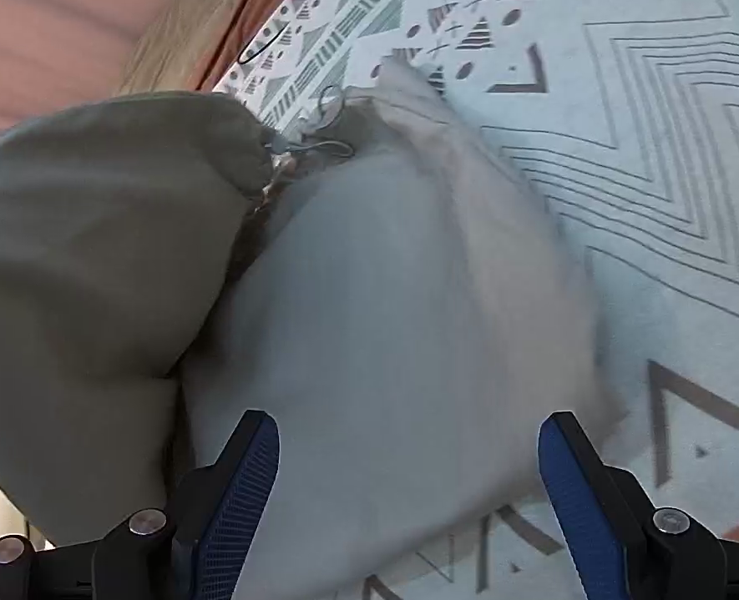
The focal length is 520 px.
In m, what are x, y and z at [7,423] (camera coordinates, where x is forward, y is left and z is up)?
(0.219, 0.185, -0.063)

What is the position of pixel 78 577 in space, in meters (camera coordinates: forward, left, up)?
(0.071, 0.050, -0.046)

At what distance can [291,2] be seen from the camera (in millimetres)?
802

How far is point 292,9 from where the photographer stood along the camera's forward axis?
2.585 feet

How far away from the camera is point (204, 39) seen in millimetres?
1112

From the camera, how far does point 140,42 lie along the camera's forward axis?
151.5 centimetres

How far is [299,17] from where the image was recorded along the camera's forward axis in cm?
74.8

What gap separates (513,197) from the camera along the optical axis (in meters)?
0.229

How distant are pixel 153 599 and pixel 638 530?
0.075m

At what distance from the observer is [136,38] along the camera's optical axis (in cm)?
150.7

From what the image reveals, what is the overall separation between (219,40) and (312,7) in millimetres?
386

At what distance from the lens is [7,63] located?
4.598 feet

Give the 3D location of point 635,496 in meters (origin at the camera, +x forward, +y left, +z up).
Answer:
(0.081, -0.046, -0.035)

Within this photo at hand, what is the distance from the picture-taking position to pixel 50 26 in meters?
1.374
